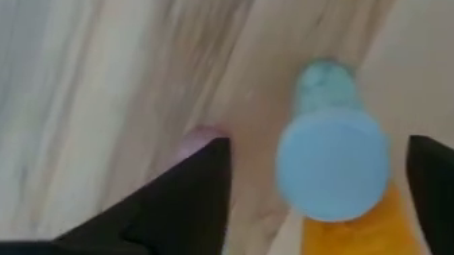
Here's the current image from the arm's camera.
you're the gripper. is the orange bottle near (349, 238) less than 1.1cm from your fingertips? Nope.
